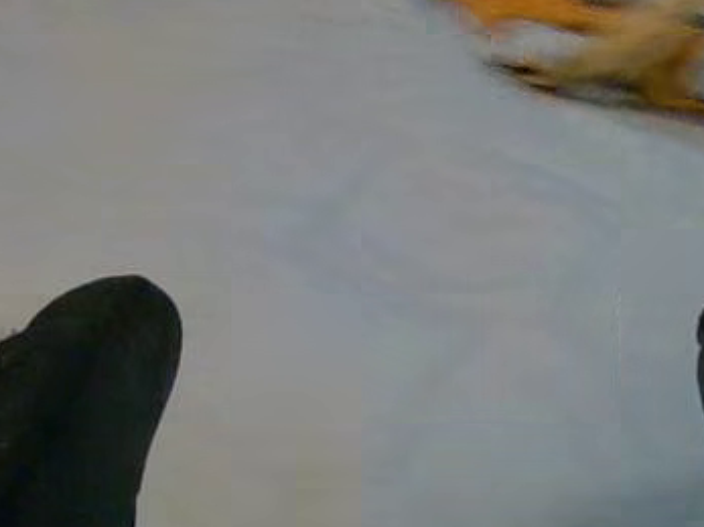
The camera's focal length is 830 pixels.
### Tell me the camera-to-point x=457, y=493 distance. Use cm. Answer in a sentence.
Point x=457, y=493 is at a depth of 32.9cm.

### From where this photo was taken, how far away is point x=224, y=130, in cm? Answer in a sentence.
The depth of point x=224, y=130 is 47.5cm.

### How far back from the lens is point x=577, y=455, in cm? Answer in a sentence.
From the lens, point x=577, y=455 is about 33.8cm away.

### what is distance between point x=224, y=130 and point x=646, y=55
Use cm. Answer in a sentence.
The straight-line distance between point x=224, y=130 and point x=646, y=55 is 24.1cm.

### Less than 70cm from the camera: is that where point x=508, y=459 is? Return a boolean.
True

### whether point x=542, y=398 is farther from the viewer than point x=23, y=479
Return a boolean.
True

